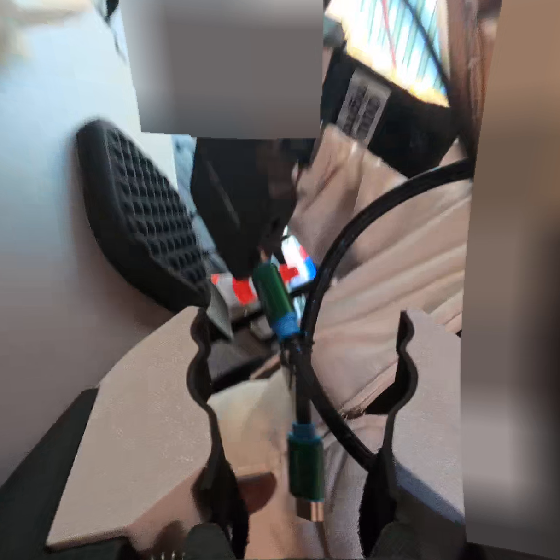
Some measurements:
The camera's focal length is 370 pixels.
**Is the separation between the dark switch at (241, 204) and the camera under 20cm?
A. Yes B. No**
A.

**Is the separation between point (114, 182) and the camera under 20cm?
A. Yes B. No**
B.

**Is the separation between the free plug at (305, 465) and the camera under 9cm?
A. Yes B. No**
B.

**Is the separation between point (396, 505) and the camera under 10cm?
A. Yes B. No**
A.

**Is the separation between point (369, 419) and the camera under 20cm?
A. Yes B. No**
B.

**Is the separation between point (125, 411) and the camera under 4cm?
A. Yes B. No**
B.

